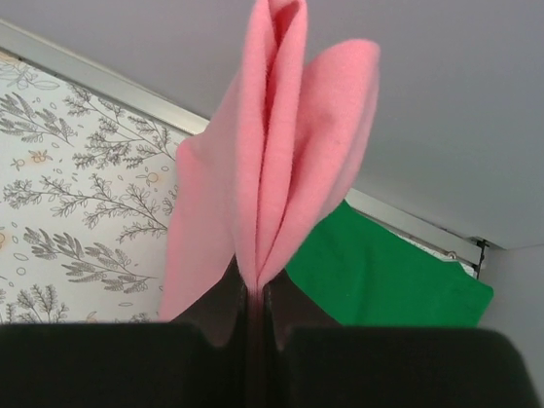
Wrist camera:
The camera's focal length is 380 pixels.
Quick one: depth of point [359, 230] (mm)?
361 mm
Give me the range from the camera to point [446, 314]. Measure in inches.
14.6 in
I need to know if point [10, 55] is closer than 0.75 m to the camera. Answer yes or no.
Yes
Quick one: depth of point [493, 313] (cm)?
41.9 cm
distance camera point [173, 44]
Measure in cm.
29.3 cm
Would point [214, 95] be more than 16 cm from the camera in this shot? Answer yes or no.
Yes
